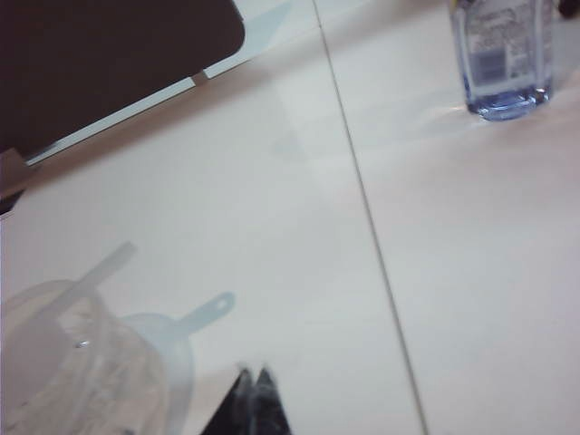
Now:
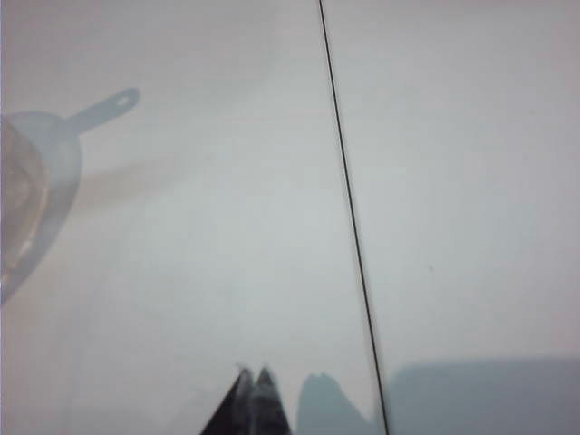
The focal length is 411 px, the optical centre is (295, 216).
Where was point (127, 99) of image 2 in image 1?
[225, 302]
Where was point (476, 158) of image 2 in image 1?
[515, 367]
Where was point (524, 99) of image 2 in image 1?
[545, 311]
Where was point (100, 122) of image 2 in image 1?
[205, 324]
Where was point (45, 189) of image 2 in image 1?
[167, 389]
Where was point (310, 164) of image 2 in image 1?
[380, 369]
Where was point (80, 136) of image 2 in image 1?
[190, 337]
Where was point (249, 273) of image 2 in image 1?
out of view
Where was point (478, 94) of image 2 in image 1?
[508, 306]
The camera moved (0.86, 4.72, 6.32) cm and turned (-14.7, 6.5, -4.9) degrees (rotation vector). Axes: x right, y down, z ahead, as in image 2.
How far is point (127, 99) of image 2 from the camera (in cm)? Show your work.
Match in image 1: (225, 302)
Lens distortion: small
Corrected for the turn = (225, 302) rotated by (14.7, -6.5, 4.9) degrees = (175, 188)
Parallax in y = 188 - 99 = 89 px
Pixels from centre = 188 - 216 = -28 px
Depth = (focal length * move down - pixels from centre * move ahead) / parallax = (411 * 4.72 - (-28) * 6.32) / 89 = (1939.92 - (-176.96)) / 89 = 2116.88 / 89 = 23.8 cm
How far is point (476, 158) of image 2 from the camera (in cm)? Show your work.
Match in image 1: (515, 367)
Lens distortion: small
Corrected for the turn = (515, 367) rotated by (14.7, -6.5, 4.9) degrees = (439, 265)
Parallax in y = 265 - 158 = 107 px
Pixels from centre = 265 - 216 = 49 px
Depth = (focal length * move down - pixels from centre * move ahead) / parallax = (411 * 4.72 - 49 * 6.32) / 107 = (1939.92 - 309.68) / 107 = 1630.24 / 107 = 15.2 cm
